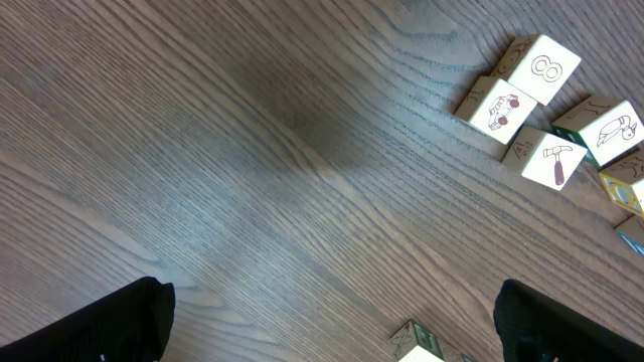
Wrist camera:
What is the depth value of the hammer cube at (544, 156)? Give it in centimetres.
20.7 centimetres.
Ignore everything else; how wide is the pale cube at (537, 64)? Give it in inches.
1.5 inches.
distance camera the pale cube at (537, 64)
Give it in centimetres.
18.8 centimetres.
